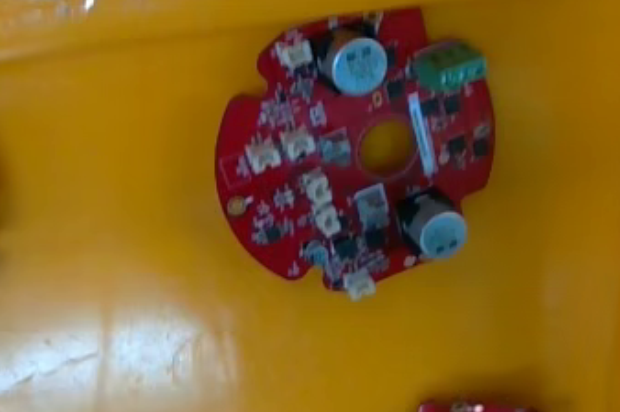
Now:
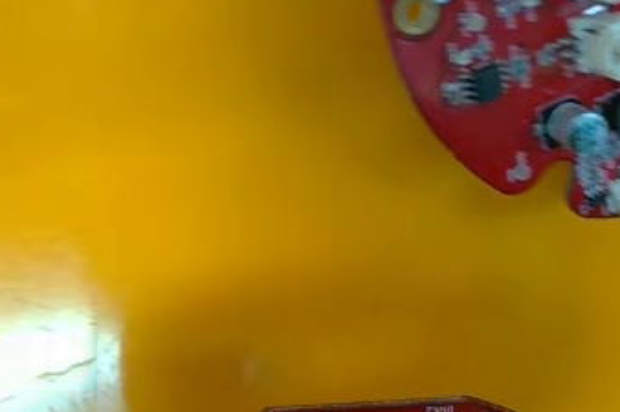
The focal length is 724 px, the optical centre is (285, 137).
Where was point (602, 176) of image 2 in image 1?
[339, 272]
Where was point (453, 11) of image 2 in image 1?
[254, 205]
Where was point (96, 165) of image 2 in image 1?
[100, 260]
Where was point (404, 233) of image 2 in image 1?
[253, 294]
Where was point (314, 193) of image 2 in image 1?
[206, 274]
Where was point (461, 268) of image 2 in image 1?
[285, 312]
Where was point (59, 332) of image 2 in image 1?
[79, 339]
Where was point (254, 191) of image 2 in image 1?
[176, 273]
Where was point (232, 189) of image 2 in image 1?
[165, 272]
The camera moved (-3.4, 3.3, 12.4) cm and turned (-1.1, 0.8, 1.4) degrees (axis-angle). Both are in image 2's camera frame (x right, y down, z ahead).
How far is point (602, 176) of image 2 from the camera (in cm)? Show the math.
Match in image 1: (339, 272)
Lens distortion: small
With the camera's turn undone = (339, 272) rotated by (1.1, -0.8, -1.4) degrees = (332, 256)
Shift in x = 332 - 602 = -270 px
Pixels from centre = 332 - 285 = 47 px
Depth = (focal length · move right - pixels from centre · move ahead) / shift = (724 · (-3.4) - 47 · 12.4) / (-270) = (-2461.6 - 582.8) / (-270) = -3044.4 / (-270) = 11.3 cm
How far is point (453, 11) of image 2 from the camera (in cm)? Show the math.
Match in image 1: (254, 205)
Lens distortion: small
With the camera's turn undone = (254, 205) rotated by (1.1, -0.8, -1.4) degrees = (245, 192)
Shift in x = 245 - 453 = -208 px
Pixels from centre = 245 - 285 = -40 px
Depth = (focal length · move right - pixels from centre · move ahead) / shift = (724 · (-3.4) - (-40) · 12.4) / (-208) = (-2461.6 - (-496)) / (-208) = -1965.6 / (-208) = 9.4 cm
